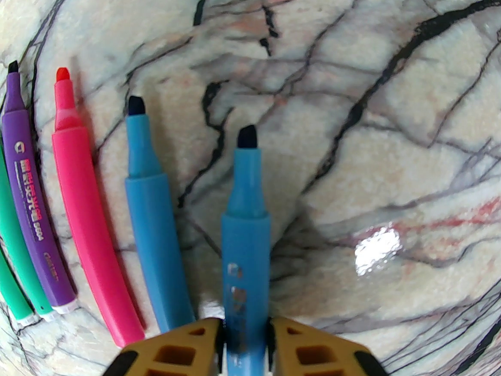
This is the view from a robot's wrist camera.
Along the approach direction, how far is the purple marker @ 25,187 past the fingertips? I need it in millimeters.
24 mm

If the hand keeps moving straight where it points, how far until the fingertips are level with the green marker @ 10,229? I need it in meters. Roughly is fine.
0.02 m

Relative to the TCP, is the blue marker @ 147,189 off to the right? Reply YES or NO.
NO

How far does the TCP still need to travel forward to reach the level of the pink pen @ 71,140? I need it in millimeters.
26 mm

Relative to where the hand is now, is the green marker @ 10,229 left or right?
left

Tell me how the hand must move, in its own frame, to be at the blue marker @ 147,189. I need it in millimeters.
left by 33 mm, up by 38 mm, forward by 15 mm

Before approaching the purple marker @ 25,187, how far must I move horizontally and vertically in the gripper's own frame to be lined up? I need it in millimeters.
left by 99 mm, up by 31 mm

